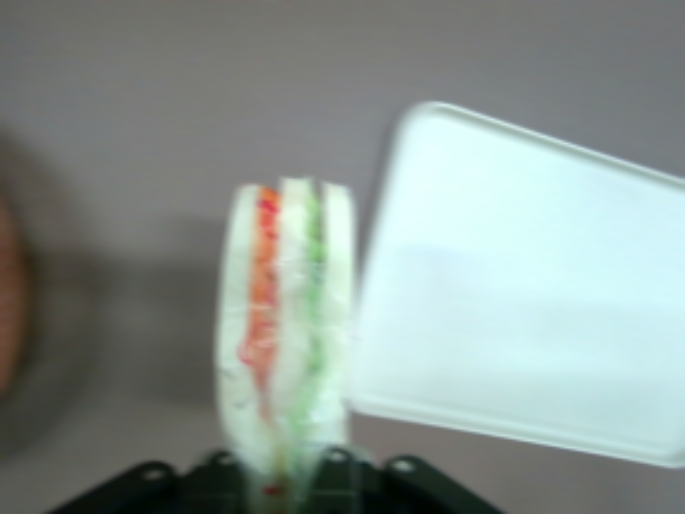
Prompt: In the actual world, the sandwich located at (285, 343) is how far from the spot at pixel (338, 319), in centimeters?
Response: ~1.9 centimetres

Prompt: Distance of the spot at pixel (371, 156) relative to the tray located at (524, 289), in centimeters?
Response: ~18.1 centimetres

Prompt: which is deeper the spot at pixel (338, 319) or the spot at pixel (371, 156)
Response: The spot at pixel (371, 156)

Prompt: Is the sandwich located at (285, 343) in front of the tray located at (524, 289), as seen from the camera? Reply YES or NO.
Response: YES

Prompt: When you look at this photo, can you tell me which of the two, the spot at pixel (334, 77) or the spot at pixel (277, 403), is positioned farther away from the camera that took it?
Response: The spot at pixel (334, 77)

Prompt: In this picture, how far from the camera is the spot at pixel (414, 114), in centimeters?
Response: ~34.5 centimetres

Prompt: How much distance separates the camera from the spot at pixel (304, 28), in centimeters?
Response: ~32.8 centimetres

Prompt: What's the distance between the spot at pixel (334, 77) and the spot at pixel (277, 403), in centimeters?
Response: ~28.7 centimetres

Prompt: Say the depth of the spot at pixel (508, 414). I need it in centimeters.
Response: ~38.2 centimetres

